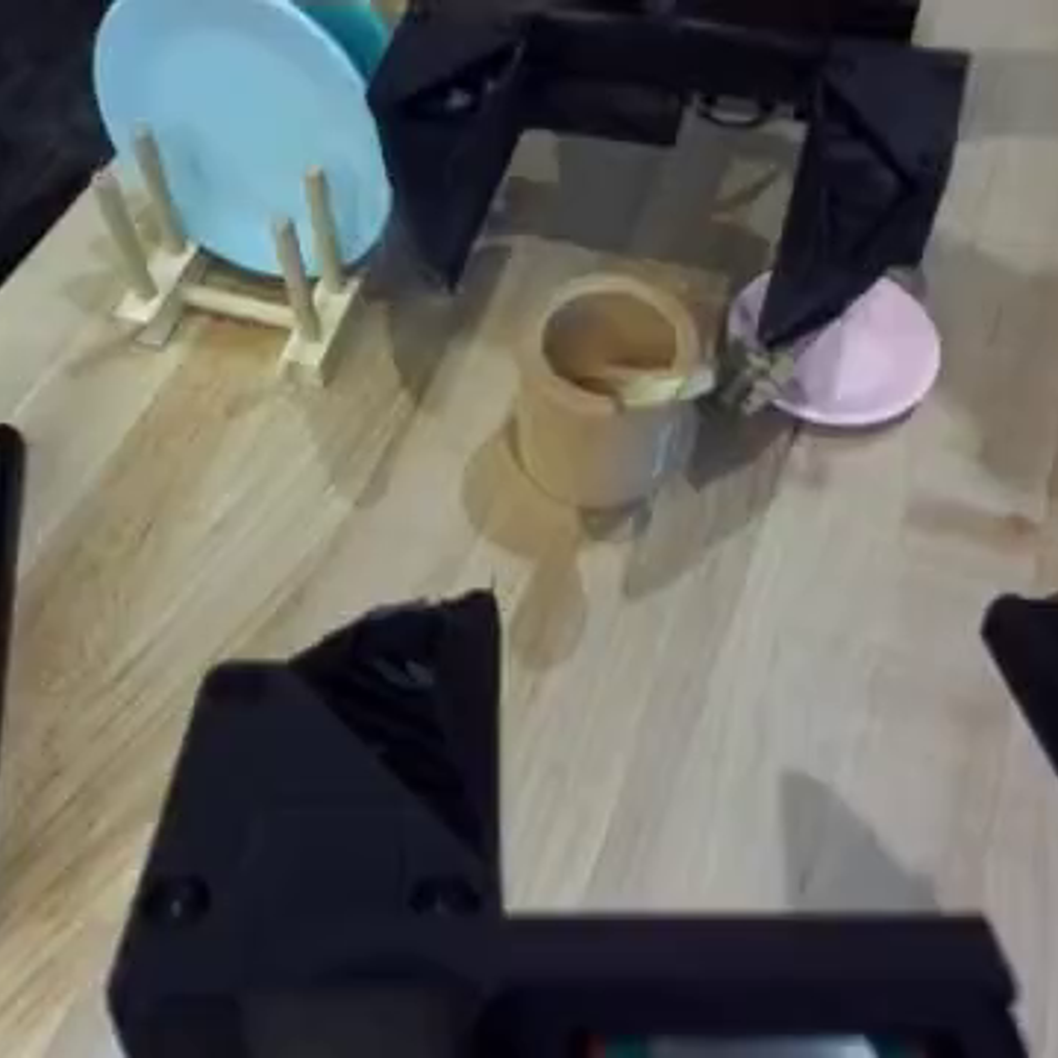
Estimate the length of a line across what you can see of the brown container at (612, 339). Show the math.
Real size ≈ 7.9 cm
Opposite edges: (598, 508), (620, 277)
Apparent size = √((620 - 598)² + (508 - 277)²) = 232 px
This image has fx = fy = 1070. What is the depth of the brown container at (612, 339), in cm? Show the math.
Depth = focal length × real size / apparent size = 1070 × 7.9 / 232 = 36.4 cm
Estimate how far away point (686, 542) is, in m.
0.374
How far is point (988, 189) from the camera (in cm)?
46.3
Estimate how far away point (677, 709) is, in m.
0.343
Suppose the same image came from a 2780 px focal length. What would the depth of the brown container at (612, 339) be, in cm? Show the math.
Depth = focal length × real size / apparent size = 2780 × 7.9 / 232 = 94.7 cm
